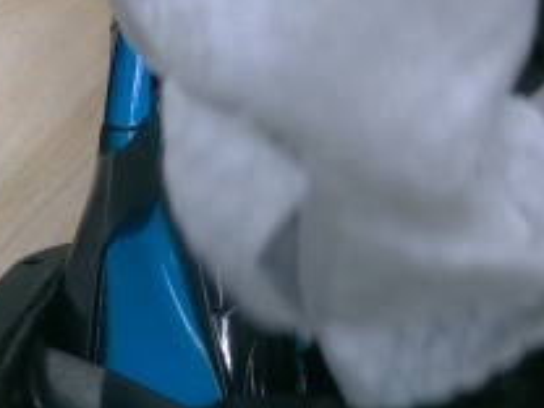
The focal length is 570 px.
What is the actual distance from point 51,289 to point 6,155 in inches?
2.44

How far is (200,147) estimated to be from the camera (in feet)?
0.20

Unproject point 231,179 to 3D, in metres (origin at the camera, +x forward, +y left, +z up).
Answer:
(0.061, 0.004, 0.003)

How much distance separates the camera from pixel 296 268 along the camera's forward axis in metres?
0.06

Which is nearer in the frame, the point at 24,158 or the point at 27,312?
the point at 27,312

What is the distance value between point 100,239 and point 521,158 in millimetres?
54

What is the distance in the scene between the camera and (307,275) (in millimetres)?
61

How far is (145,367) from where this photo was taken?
6.8 cm

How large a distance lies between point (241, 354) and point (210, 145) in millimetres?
27

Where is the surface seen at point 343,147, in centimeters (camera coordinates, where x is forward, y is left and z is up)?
(6.2, -0.8, 0.6)

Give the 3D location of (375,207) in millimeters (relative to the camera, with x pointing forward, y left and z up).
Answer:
(59, -10, 0)

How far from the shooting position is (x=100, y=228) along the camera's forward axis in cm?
7.9

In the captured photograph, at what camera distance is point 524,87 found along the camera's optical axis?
82 millimetres

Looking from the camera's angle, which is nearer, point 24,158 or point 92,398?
point 92,398

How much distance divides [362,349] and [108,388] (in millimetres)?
29

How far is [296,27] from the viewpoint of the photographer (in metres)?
0.06

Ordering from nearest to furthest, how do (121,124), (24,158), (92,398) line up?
(92,398)
(121,124)
(24,158)

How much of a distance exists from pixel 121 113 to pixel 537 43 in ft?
0.20

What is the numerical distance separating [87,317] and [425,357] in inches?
1.63

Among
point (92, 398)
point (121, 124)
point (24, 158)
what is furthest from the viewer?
point (24, 158)

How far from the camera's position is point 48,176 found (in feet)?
0.41

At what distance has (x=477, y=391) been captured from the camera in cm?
6.5
